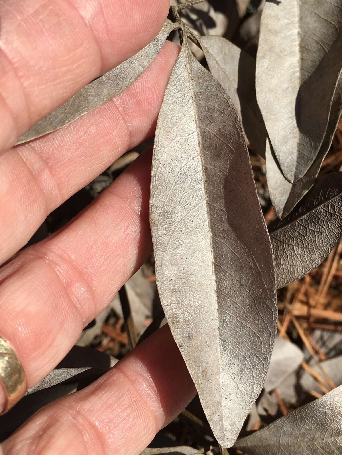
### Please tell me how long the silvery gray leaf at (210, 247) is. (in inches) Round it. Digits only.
3

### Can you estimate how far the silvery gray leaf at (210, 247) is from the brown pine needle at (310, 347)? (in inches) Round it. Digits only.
3

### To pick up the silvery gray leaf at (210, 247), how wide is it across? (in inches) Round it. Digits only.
1

